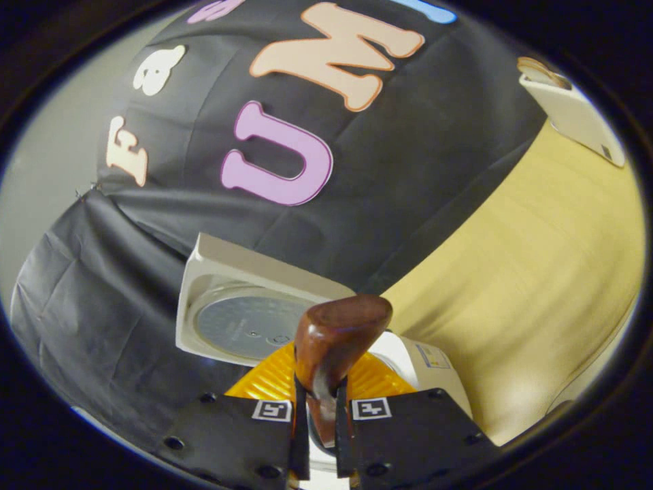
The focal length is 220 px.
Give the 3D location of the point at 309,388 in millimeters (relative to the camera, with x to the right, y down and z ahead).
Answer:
(-7, 79, 84)

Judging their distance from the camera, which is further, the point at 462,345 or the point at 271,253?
the point at 271,253

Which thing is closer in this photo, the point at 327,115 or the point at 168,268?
the point at 327,115

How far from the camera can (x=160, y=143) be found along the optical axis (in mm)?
433

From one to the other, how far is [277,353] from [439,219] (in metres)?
0.575

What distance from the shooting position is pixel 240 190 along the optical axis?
51.3 centimetres

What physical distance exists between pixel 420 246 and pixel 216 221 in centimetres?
59.3

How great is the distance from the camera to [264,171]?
488 mm

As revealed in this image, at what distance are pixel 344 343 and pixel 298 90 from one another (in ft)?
1.771

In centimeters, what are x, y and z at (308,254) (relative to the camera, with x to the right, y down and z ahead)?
(-5.1, 2.9, 61.4)

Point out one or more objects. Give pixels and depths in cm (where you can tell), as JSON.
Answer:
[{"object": "open lid", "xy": [244, 322], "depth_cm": 23.9}, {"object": "spoon", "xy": [338, 333], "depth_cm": 7.0}, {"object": "table", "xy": [551, 259]}]

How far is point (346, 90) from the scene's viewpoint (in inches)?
14.62

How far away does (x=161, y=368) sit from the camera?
0.515 meters

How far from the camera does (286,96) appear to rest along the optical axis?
1.264ft

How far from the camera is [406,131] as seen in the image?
42.0cm

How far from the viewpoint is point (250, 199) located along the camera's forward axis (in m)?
0.527

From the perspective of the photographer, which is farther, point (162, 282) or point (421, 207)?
point (162, 282)

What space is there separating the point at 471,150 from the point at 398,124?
20.3 centimetres
